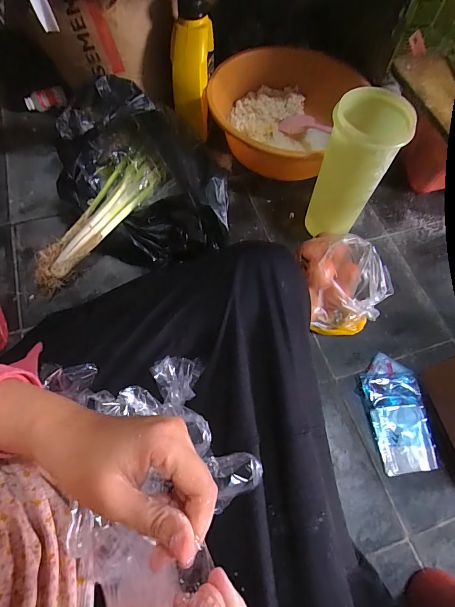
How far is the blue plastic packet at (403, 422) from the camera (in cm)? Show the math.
Endpoints: (379, 352), (413, 473)
True size: about 16.9 cm
Size in the image = sqrt((413 - 379)^2 + (473 - 352)^2) = 126 px
Focal length: about 360 px
Distance from the camera = focal length * true size / size in the image = 360 * 16.9 / 126 = 48.3 cm
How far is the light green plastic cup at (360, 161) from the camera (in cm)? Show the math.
Endpoints: (382, 88), (342, 235)
True size: about 22.2 cm
Size in the image = sqrt((382 - 342)^2 + (235 - 88)^2) = 152 px
Distance from the camera = focal length * true size / size in the image = 360 * 22.2 / 152 = 52.6 cm
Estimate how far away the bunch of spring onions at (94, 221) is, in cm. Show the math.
Endpoints: (153, 161), (35, 280)
True size: about 24.2 cm
Size in the image = sqrt((153 - 35)^2 + (280 - 161)^2) = 168 px
Distance from the camera = focal length * true size / size in the image = 360 * 24.2 / 168 = 51.9 cm
